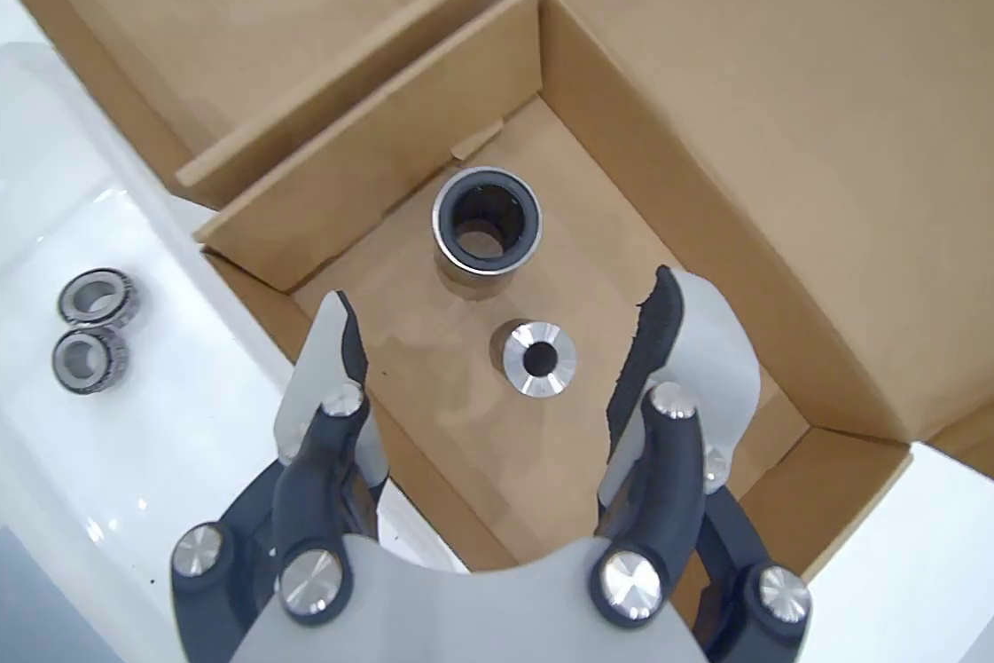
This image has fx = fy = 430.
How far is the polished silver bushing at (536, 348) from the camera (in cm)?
20.7
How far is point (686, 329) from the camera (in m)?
0.090
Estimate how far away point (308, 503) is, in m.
0.070
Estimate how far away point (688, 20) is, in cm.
18.3
